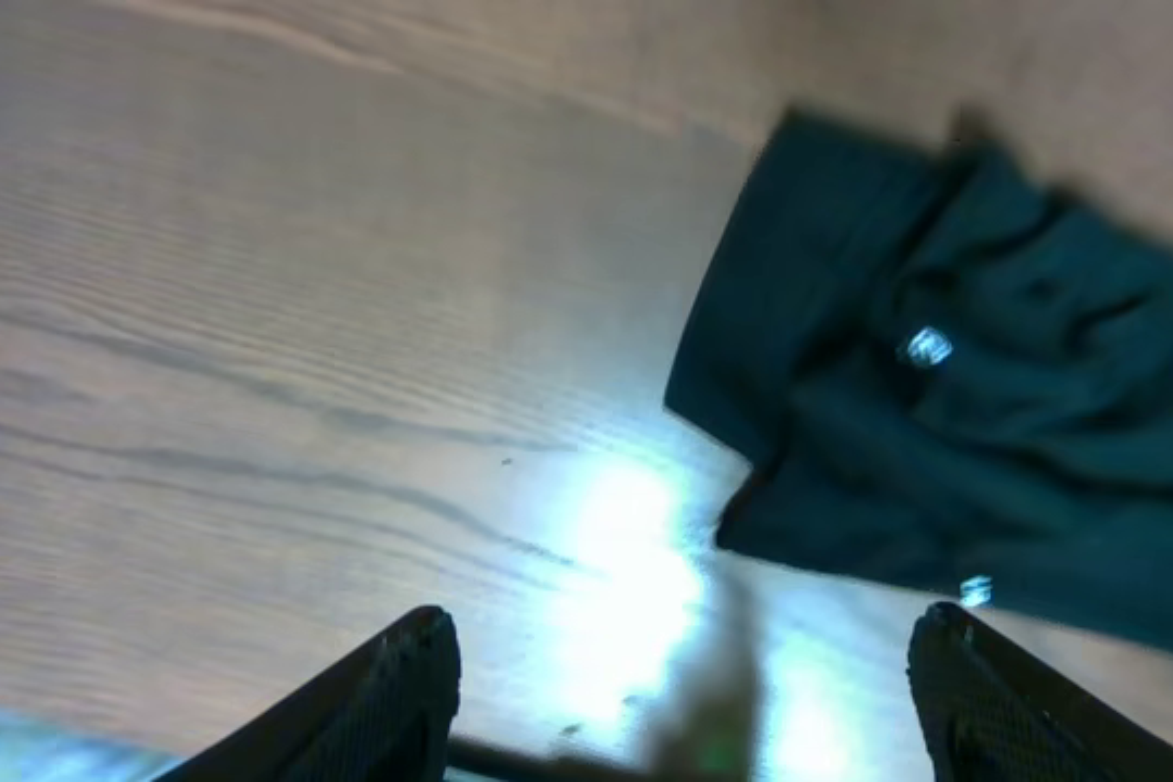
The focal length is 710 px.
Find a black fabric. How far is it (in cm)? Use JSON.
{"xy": [1119, 463], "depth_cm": 37.0}
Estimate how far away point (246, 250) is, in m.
0.402
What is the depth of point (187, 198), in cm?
40.0
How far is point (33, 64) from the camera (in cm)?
39.5
